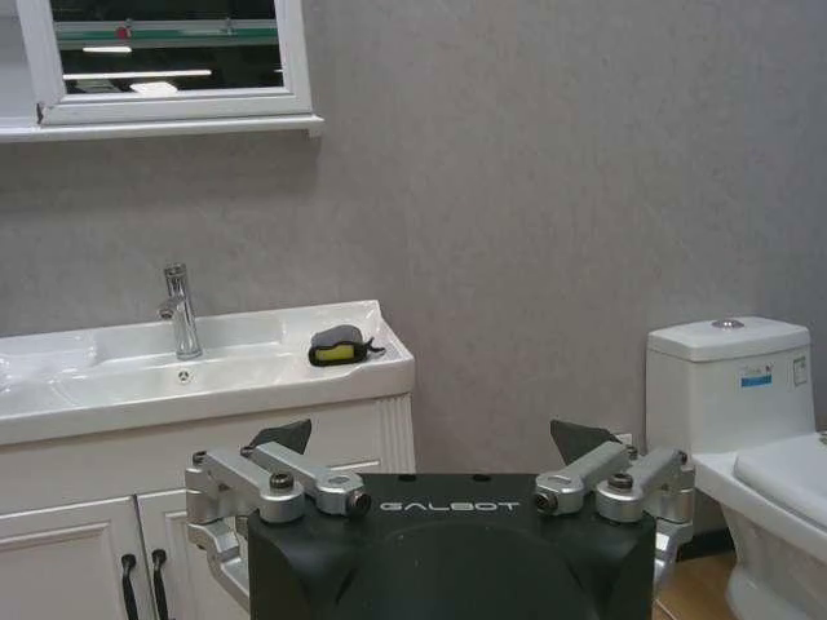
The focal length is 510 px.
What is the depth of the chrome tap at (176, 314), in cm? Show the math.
True size ≈ 19.4 cm
Opposite edges: (167, 266), (186, 360)
Size in the image = √((186 − 167)² + (360 − 266)²) = 96 px
Distance = focal length × true size / size in the image = 510 × 19.4 / 96 = 103.1 cm
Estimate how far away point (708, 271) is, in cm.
129.6
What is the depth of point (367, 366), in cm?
70.3
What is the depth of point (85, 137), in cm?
90.5
